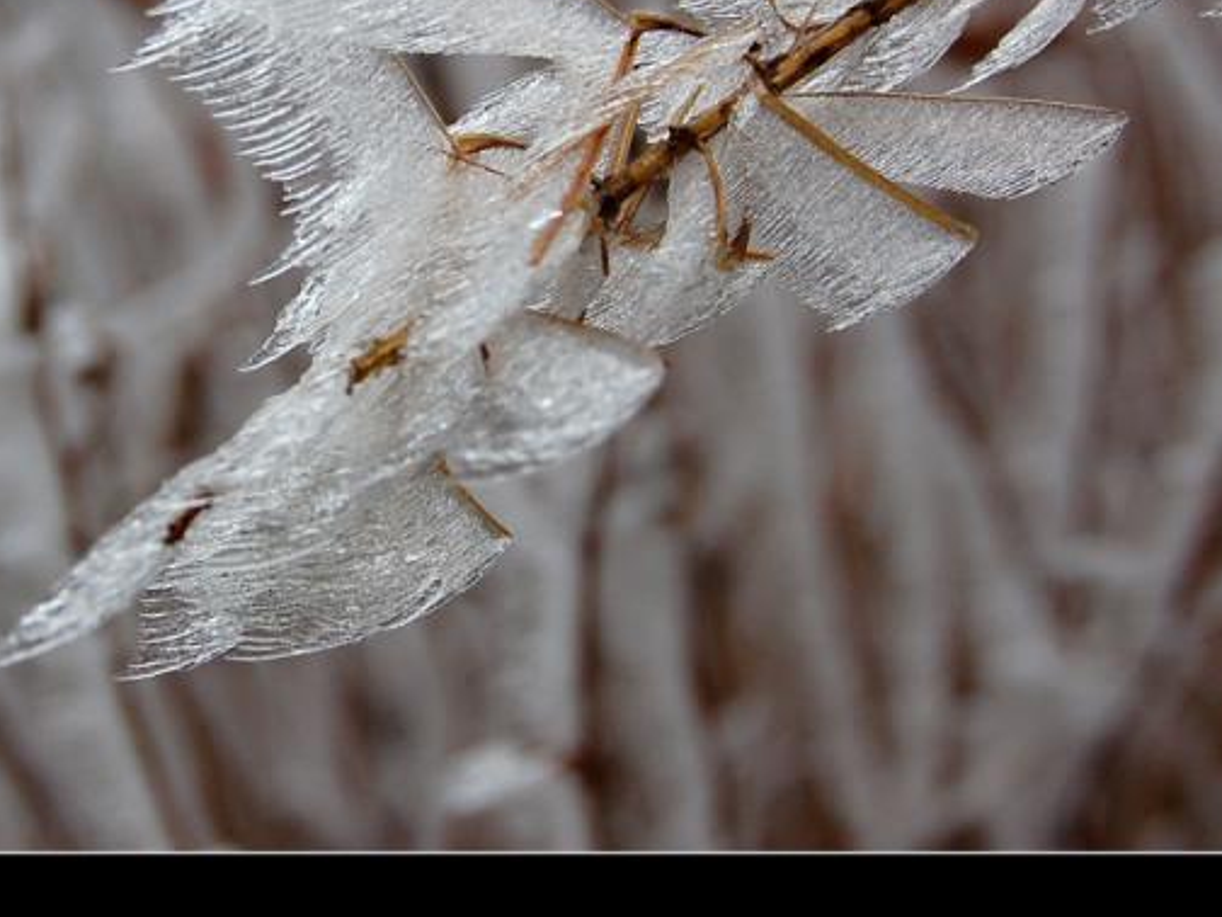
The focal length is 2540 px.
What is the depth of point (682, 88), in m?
0.20
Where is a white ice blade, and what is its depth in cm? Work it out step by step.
Location: (326, 581)
Endpoints: (127, 673), (490, 517)
Size in pixels = √((490 − 127)² + (673 − 517)²) = 395 px
Physical size ≈ 3.1 cm
Distance from the camera = focal length × physical size ÷ size in pixels = 2540 × 3.1 ÷ 395 = 19.9 cm
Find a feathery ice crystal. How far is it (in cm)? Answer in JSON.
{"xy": [689, 149], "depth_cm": 20.0}
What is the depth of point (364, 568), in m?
0.20
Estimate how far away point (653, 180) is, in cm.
19.9
